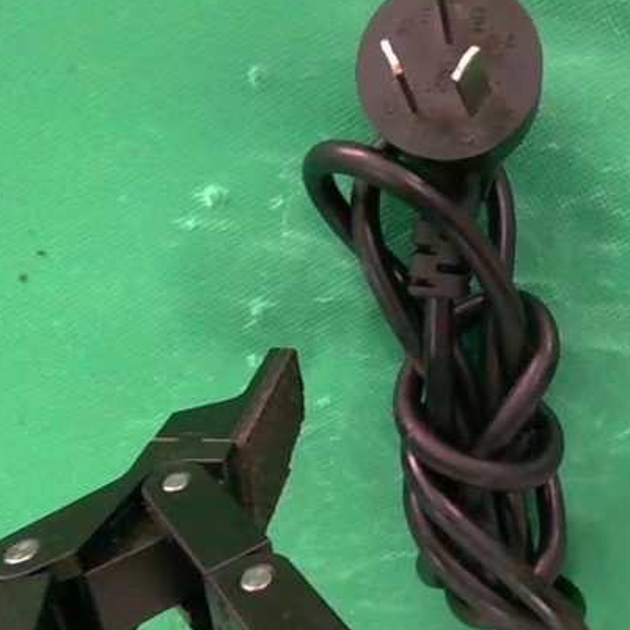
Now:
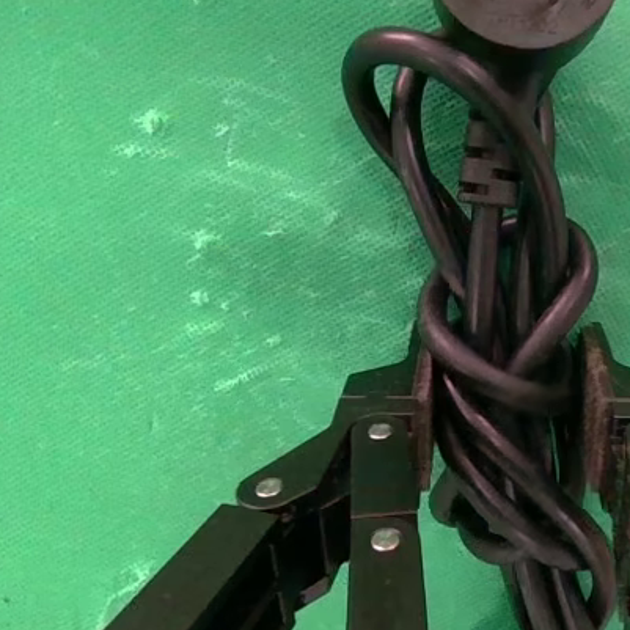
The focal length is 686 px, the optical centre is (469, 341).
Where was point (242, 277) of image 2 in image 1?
[296, 341]
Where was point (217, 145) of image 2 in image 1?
[273, 217]
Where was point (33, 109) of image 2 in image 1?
[100, 185]
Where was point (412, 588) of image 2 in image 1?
on the gripper
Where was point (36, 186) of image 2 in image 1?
[102, 257]
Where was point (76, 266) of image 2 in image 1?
[138, 331]
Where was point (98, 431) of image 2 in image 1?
hidden
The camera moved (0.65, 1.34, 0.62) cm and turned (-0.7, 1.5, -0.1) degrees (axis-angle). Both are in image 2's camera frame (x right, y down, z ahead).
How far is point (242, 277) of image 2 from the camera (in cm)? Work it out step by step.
In image 1: (296, 341)
Lens distortion: small
Without the rotation = (296, 341) rotated by (0.7, -1.5, 0.1) degrees = (277, 332)
Parallax in y = 332 − 277 = 55 px
Pixels from centre = 332 − 341 = -9 px
Depth = (focal length × move down − pixels from centre × move ahead) ÷ parallax = (686 × 1.34 − (-9) × 0.62) ÷ 55 = (919.24 − (-5.58)) ÷ 55 = 924.82 ÷ 55 = 16.8 cm
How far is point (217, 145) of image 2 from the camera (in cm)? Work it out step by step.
In image 1: (273, 217)
Lens distortion: small
Without the rotation = (273, 217) rotated by (0.7, -1.5, 0.1) degrees = (253, 207)
Parallax in y = 207 − 145 = 62 px
Pixels from centre = 207 − 341 = -134 px
Depth = (focal length × move down − pixels from centre × move ahead) ÷ parallax = (686 × 1.34 − (-134) × 0.62) ÷ 62 = (919.24 − (-83.08)) ÷ 62 = 1002.32 ÷ 62 = 16.2 cm
